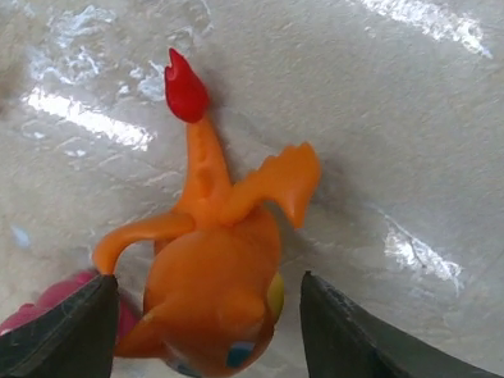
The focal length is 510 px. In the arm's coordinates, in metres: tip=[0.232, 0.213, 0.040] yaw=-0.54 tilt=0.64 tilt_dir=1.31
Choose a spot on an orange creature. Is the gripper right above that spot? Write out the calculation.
Orange creature: pixel (215, 288)
Where the gripper would land: (207, 286)
Gap right in the picture ≈ 0.008 m
Gap up in the picture ≈ 0.010 m
Picture right, in the arm's axes = (cos(yaw), sin(yaw)) = (cos(-0.54), sin(-0.54)) = (0.858, -0.514)
Picture up, in the arm's axes = (-sin(yaw), cos(yaw)) = (0.514, 0.858)
Move = gap right × picture right + gap up × picture up = 0.008 × (0.858, -0.514) + 0.010 × (0.514, 0.858) = (0.012, 0.004) m
New position = tip + move = (0.232, 0.213) + (0.012, 0.004) = (0.244, 0.217) m
Length of the move = √(0.012² + 0.004²) = 0.013 m
Lined up (within 0.02 m)? 0.013 < 0.02, so yes
